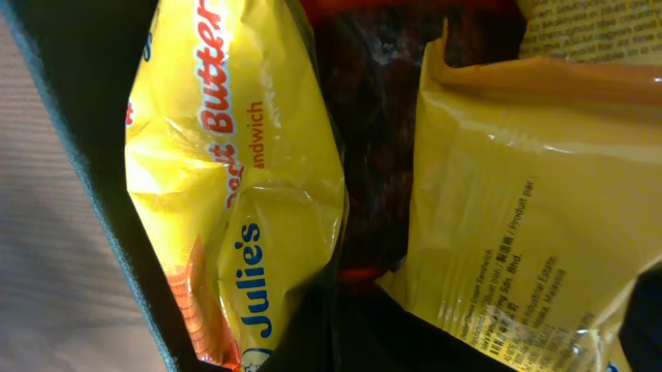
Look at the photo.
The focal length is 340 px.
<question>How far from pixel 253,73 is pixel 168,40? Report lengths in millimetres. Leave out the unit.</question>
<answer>19</answer>
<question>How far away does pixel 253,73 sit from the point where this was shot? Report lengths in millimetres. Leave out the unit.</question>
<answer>70</answer>
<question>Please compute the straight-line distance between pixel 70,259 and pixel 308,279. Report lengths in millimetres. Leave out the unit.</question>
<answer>171</answer>
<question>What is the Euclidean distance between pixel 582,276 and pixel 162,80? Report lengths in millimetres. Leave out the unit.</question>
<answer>98</answer>
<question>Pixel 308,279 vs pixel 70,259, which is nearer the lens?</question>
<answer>pixel 308,279</answer>
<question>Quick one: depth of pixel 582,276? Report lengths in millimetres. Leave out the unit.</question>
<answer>70</answer>
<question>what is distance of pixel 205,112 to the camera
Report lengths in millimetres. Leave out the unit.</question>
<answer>72</answer>
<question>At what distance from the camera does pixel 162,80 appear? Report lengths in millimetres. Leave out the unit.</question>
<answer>71</answer>
